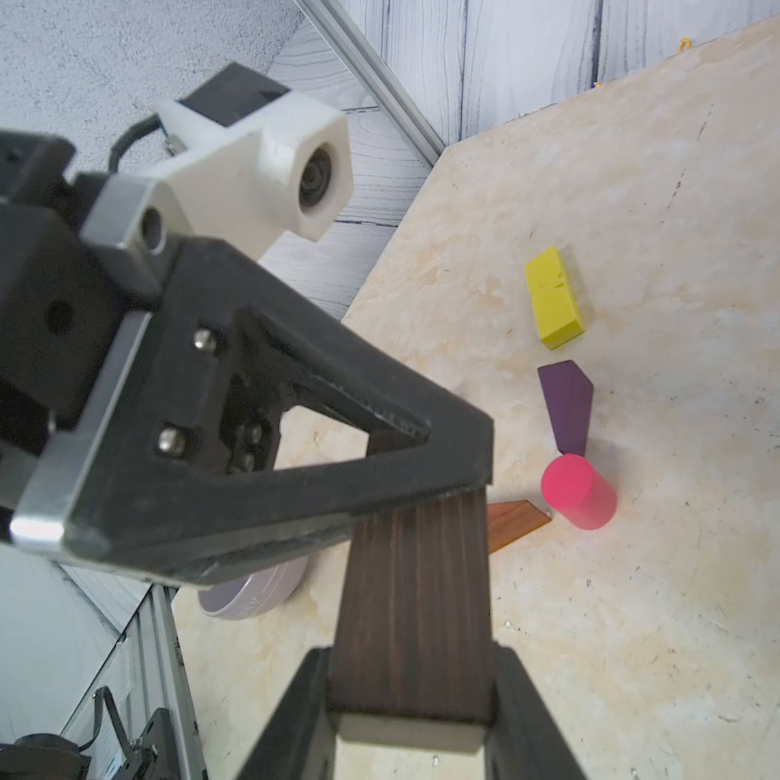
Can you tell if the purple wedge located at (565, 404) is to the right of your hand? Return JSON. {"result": true}
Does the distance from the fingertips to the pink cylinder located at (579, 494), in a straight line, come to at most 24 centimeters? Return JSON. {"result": true}
